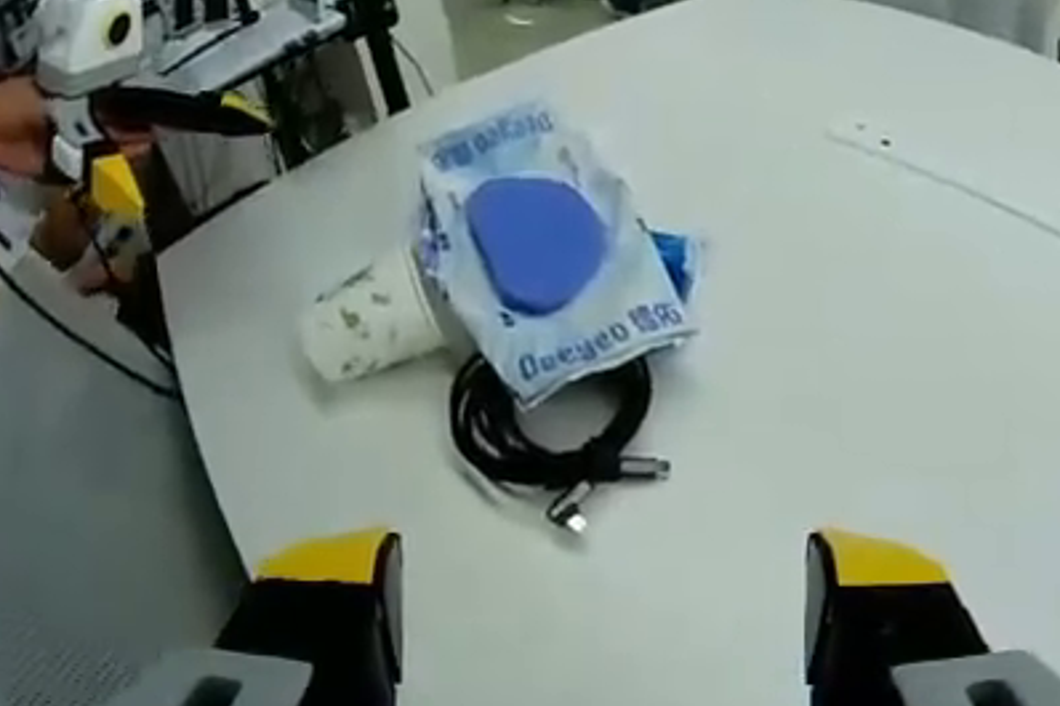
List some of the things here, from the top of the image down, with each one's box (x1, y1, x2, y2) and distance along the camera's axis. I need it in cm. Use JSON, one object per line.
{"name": "white blue plastic package", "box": [418, 104, 695, 408], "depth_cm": 29.2}
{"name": "white paper cup", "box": [301, 245, 445, 384], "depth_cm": 29.9}
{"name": "black coiled cable", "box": [450, 354, 668, 533], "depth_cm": 28.4}

